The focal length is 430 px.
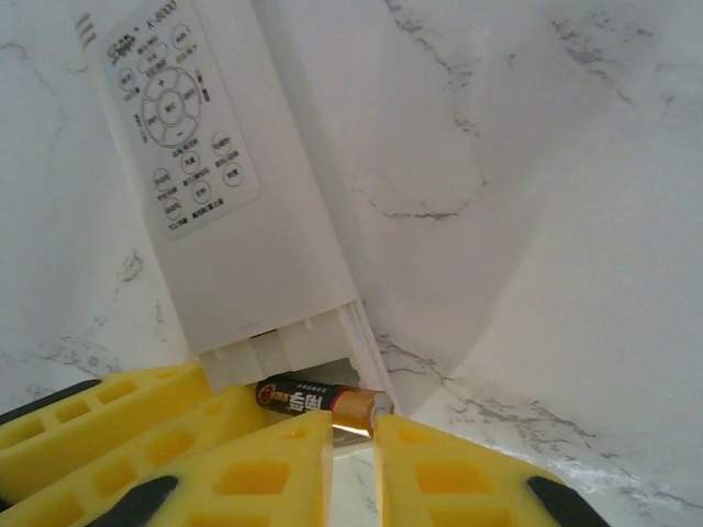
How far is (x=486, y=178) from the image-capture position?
0.338 feet

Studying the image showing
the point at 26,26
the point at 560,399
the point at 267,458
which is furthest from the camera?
the point at 26,26

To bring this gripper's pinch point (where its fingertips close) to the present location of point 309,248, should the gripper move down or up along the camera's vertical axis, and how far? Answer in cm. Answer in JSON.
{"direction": "up", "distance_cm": 4.0}

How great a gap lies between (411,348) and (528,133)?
0.198ft

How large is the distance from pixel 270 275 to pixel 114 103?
0.227 feet

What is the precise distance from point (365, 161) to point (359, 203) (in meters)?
0.011

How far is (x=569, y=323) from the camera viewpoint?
0.327ft

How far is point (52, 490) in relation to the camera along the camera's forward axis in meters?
0.089

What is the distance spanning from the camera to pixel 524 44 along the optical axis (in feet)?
0.317

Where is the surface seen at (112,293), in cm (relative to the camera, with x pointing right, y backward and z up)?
(-8.8, -15.8, -1.0)

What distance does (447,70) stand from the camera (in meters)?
0.104

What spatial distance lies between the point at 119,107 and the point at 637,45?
13.0 centimetres

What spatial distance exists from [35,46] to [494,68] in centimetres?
16.5

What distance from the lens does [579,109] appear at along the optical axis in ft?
0.308

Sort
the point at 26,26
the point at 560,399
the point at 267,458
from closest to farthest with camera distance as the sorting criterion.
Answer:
the point at 267,458 → the point at 560,399 → the point at 26,26

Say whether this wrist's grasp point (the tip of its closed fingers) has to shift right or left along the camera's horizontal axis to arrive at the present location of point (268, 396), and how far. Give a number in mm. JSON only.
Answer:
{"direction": "left", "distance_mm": 23}

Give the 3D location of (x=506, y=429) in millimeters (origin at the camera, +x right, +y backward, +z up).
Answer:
(39, -108, -41)

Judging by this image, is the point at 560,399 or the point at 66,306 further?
the point at 66,306

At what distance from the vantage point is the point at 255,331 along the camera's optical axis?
0.114m

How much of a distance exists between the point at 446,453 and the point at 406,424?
0.043ft

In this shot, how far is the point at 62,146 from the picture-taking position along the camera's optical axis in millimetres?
159

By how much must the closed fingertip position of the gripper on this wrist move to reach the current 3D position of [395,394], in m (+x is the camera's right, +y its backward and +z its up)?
(0.012, -0.025, 0.001)

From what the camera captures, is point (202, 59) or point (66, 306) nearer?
point (202, 59)

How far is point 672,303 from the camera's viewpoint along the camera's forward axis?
91 millimetres

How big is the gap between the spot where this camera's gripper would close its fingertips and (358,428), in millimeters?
5

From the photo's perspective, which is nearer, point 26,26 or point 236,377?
point 236,377

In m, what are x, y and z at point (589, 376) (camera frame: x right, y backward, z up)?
(0.055, -0.099, -0.025)
